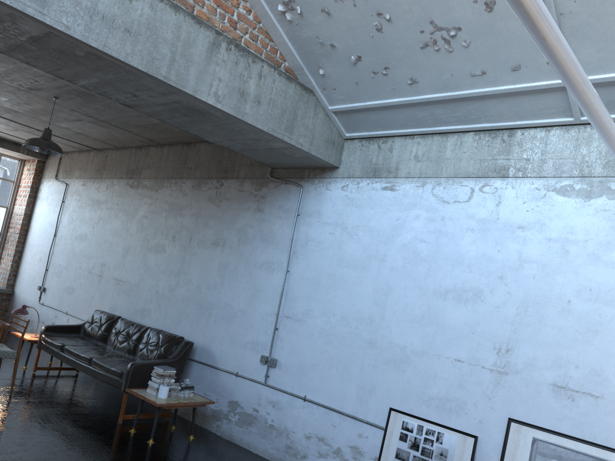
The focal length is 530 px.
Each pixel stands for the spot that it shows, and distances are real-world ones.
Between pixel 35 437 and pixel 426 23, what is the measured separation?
5423mm

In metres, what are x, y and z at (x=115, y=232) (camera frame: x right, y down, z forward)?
(-3.33, 0.04, 9.21)

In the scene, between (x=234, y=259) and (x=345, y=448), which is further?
(x=234, y=259)

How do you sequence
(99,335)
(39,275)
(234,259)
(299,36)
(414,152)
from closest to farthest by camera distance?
1. (299,36)
2. (414,152)
3. (234,259)
4. (99,335)
5. (39,275)

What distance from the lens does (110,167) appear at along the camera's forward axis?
981 centimetres

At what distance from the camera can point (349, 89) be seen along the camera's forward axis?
5556 mm

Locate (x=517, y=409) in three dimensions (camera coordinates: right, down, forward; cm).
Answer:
(175, 149, 444)

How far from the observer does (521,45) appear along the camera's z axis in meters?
4.25

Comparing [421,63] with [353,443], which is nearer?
[421,63]

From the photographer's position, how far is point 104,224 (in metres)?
9.52

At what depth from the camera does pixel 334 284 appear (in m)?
5.93

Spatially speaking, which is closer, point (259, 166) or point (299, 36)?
point (299, 36)

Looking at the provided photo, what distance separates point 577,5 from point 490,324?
2.63 metres

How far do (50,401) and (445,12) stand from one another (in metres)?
6.32

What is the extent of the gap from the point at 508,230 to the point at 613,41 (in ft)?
5.59

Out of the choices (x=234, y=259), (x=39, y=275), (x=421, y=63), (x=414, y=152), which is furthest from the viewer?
(x=39, y=275)

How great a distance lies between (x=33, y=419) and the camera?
5886 millimetres

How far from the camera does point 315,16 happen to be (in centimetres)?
497

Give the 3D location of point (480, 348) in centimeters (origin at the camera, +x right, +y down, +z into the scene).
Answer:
(154, 105, 474)

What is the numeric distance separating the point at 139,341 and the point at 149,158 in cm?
318

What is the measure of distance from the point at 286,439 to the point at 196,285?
258 centimetres

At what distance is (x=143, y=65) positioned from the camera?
168 inches

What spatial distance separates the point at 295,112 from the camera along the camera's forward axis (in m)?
5.62
